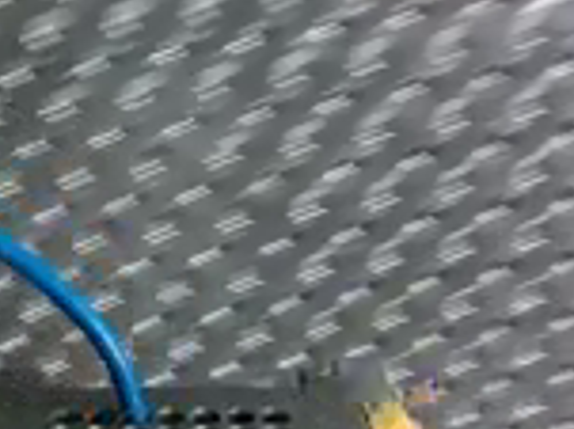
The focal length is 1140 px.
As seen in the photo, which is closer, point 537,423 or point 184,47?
point 184,47

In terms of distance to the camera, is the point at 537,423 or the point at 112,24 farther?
the point at 537,423

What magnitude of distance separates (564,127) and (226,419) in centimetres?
21.4

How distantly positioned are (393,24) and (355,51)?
0.037ft

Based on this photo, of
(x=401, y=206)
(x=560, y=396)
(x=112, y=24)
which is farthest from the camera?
(x=560, y=396)

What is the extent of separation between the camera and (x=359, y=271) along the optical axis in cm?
32.7

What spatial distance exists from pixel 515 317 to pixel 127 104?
5.15 inches

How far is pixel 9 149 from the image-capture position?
294 mm

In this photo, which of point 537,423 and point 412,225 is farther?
point 537,423

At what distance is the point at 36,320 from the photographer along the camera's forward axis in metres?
0.320

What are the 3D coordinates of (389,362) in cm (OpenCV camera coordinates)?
(3.0, 4.4, 34.4)

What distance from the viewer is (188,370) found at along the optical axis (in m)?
0.335

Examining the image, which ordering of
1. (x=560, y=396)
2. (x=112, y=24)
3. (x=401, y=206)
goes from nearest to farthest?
(x=112, y=24), (x=401, y=206), (x=560, y=396)

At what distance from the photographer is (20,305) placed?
317 mm

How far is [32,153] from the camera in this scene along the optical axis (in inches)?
11.65

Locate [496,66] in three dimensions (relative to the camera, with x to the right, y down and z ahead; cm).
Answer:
(5.3, -3.8, 30.5)

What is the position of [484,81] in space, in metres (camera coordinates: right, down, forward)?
(0.050, -0.034, 0.306)

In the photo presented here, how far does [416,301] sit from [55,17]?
0.131 metres

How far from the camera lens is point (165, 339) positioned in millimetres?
329

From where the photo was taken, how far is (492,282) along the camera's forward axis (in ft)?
1.098

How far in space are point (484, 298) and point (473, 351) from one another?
0.018 meters

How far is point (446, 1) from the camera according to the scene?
0.963 ft
